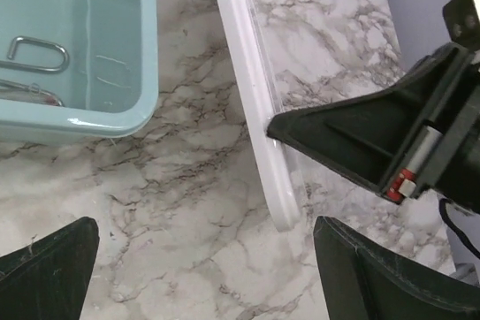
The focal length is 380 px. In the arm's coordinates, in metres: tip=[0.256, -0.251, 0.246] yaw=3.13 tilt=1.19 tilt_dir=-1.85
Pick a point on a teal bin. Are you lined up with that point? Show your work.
Teal bin: pixel (78, 3)
Spot straight below the gripper: (69, 250)
Offset right in the image ≈ -0.020 m (as if seen from straight overhead; perspective puts the point's pixel right of the landing spot)
Offset up in the image ≈ 0.226 m
Image right, in the arm's axes = (cos(yaw), sin(yaw)) = (cos(3.13), sin(3.13)) = (-1.000, 0.012)
Image up, in the arm's axes = (-sin(yaw), cos(yaw)) = (-0.012, -1.000)
Move = offset right * image right + offset up * image up = -0.020 * (-1.000, 0.012) + 0.226 * (-0.012, -1.000) = (0.017, -0.226) m
Target = tip + move = (0.256, -0.251) + (0.017, -0.226) = (0.273, -0.477) m
Length of the move = sqrt(0.017^2 + (-0.226)^2) = 0.227 m
Lined up (within 0.02 m)? 0.227 >= 0.02, so no
